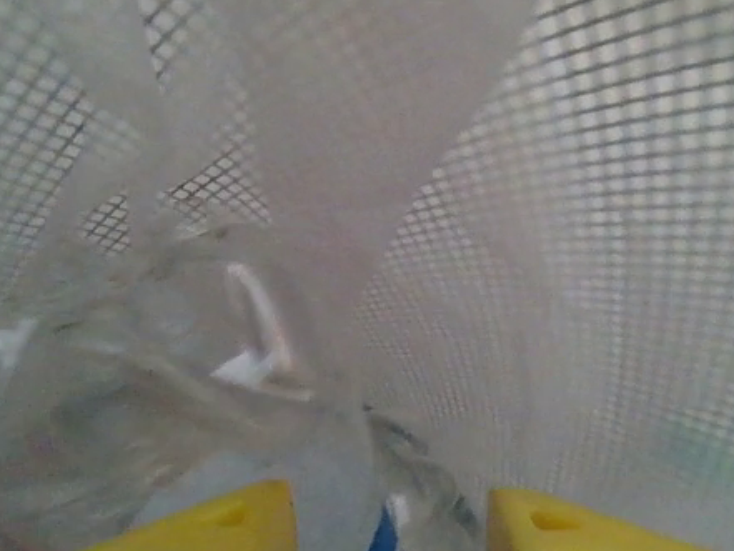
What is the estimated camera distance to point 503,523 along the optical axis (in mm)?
79

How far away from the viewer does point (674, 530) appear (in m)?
0.273

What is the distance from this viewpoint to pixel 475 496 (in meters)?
0.278

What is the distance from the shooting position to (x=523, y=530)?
76mm
